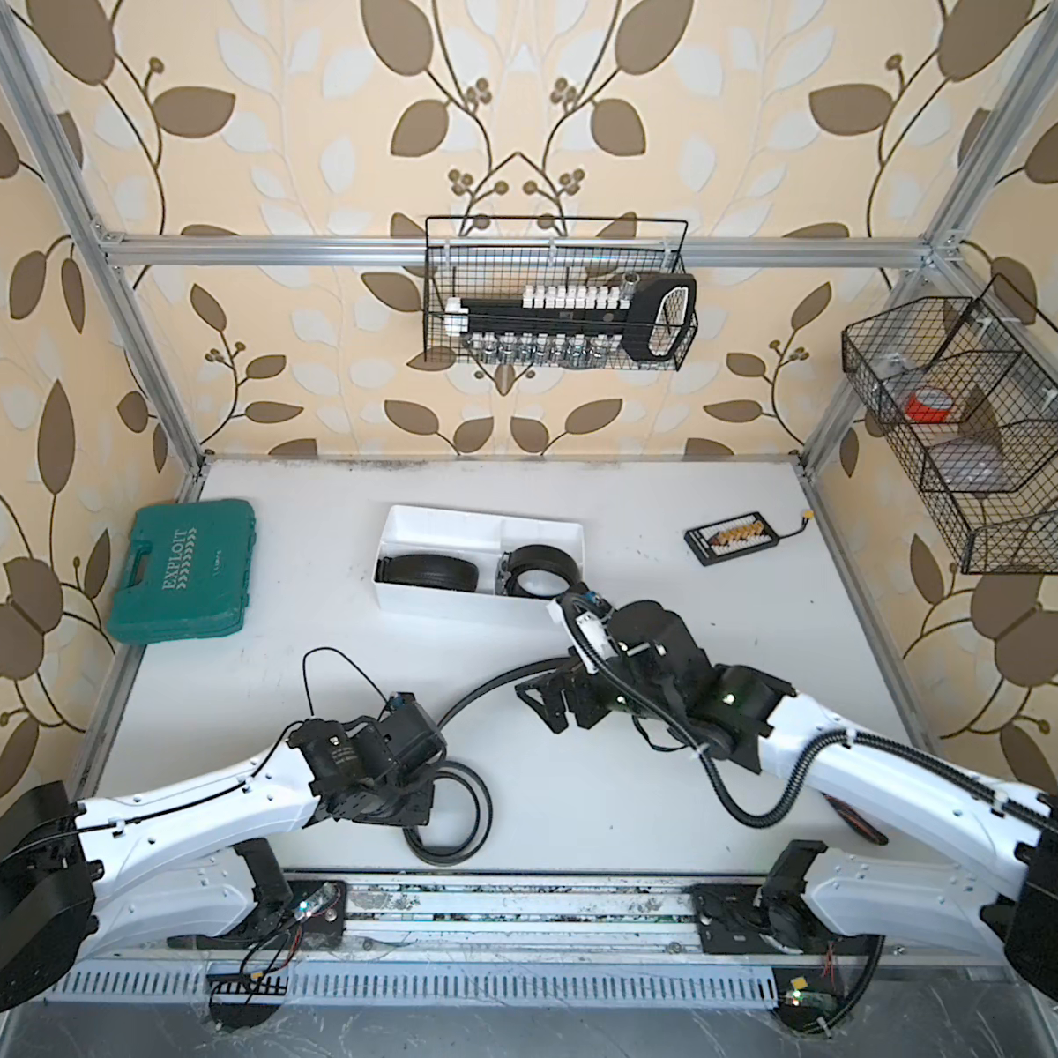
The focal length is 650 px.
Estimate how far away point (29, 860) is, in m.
0.47
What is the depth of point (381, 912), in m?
0.77
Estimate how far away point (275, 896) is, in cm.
68.0
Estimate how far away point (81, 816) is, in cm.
45.1
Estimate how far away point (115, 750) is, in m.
0.89
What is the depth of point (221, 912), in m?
0.61
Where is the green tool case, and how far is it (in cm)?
(188, 575), 100.2 cm
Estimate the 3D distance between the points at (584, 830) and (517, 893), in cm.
11.7
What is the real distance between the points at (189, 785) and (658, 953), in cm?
57.4
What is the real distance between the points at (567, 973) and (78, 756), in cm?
71.5
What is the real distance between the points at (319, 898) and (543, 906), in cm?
26.3
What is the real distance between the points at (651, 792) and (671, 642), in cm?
35.8
